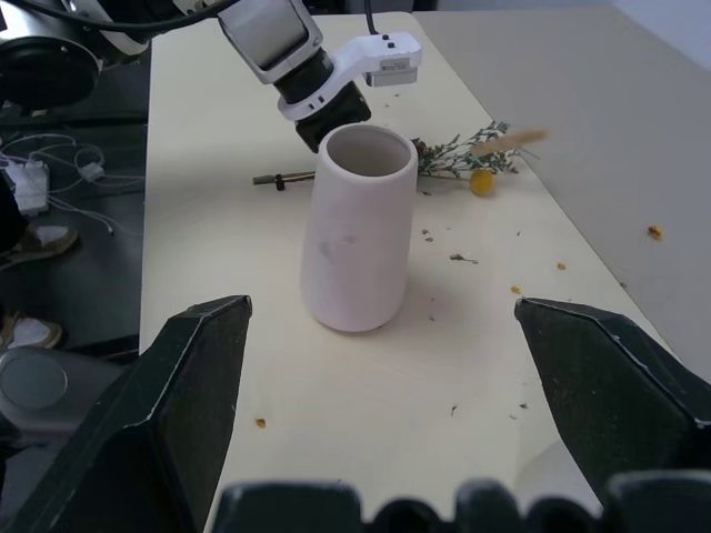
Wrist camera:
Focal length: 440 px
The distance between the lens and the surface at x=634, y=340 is 7 centimetres.
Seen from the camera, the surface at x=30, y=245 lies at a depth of 122 centimetres.
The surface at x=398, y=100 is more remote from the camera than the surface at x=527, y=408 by 23 centimetres.
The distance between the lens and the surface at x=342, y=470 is 27 centimetres.
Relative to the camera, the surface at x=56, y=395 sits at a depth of 40 centimetres.
